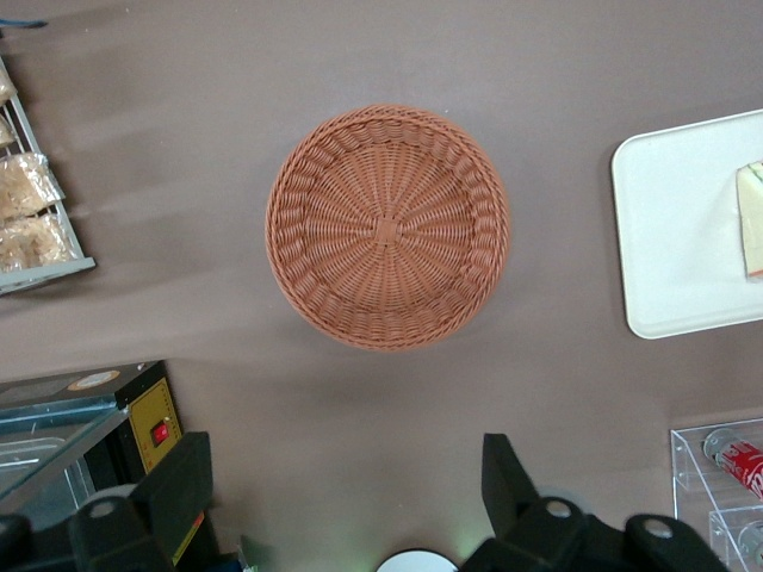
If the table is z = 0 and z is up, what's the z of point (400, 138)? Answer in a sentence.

Its height is 0.9 in.

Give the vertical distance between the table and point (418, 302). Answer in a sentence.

Its height is 0.6 in.

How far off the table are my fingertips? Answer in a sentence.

The tips are 18.3 in up.

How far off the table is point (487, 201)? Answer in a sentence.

It's 1.7 in up.

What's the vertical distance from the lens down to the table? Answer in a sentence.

The camera is at 24.2 in.

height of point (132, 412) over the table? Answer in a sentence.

Its height is 3.9 in.

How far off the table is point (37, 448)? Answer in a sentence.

Its height is 5.9 in.

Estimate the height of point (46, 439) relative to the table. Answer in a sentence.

Its height is 5.7 in.

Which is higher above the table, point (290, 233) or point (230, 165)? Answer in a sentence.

Point (290, 233) is higher.

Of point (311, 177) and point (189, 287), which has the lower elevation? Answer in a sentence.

Point (189, 287) is lower.

